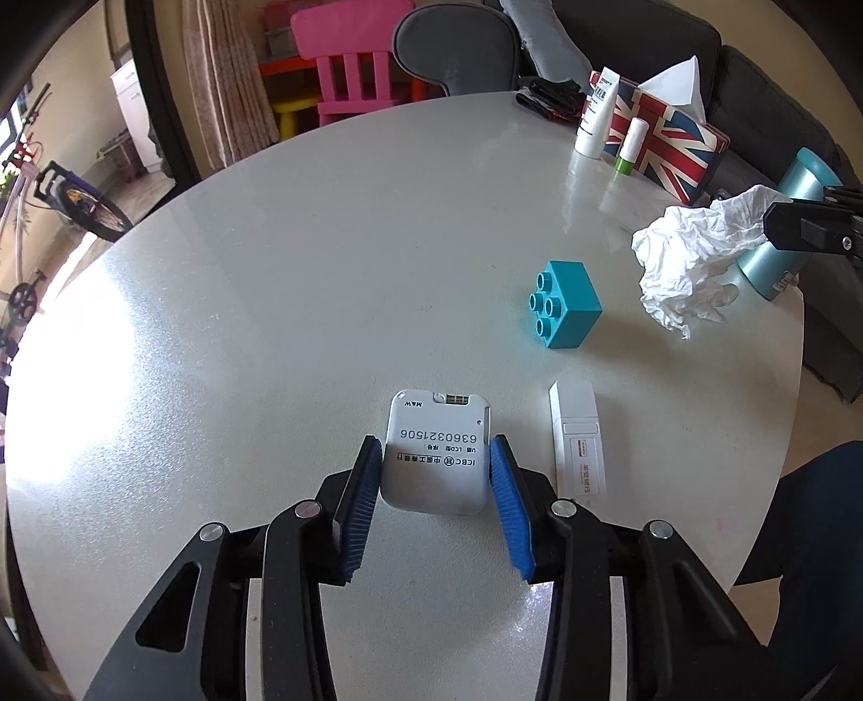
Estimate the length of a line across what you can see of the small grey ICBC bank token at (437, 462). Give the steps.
True span ≈ 4.7 cm
Edges: (432, 514), (444, 393)
Span in the image = √((444 − 432)² + (514 − 393)²) = 122 px
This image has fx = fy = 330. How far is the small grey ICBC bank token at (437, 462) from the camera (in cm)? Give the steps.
Depth = focal length × true span / span in the image = 330 × 4.7 / 122 = 12.7 cm
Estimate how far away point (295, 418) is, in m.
0.14
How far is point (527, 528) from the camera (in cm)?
7.2
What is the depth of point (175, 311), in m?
0.17
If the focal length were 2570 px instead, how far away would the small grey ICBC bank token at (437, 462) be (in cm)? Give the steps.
Depth = focal length × true span / span in the image = 2570 × 4.7 / 122 = 99.0 cm
